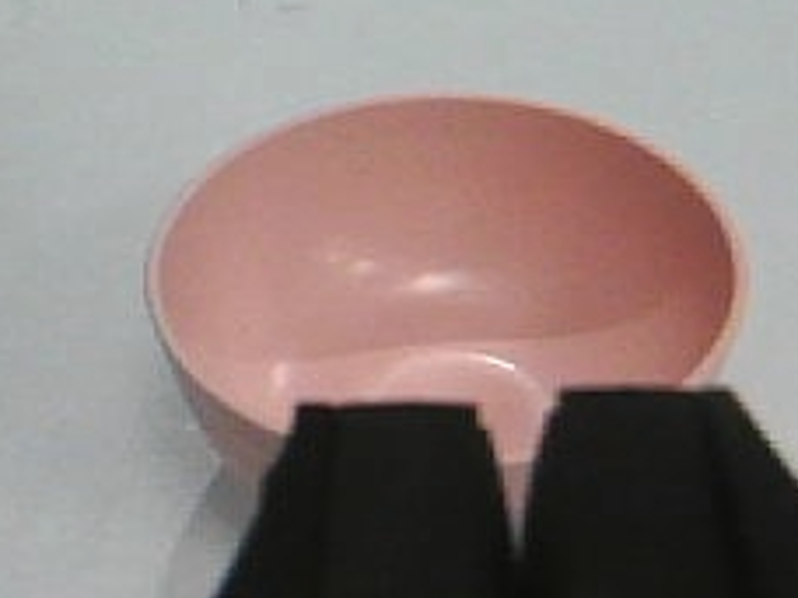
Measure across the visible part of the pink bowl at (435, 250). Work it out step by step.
Real size ≈ 13.2 cm
Edge pixels: (148, 279), (739, 302)
Size in the image = √((739 - 148)² + (302 - 279)²) = 591 px
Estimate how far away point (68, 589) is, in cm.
38.0
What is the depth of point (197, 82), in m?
0.558
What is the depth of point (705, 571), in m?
0.090
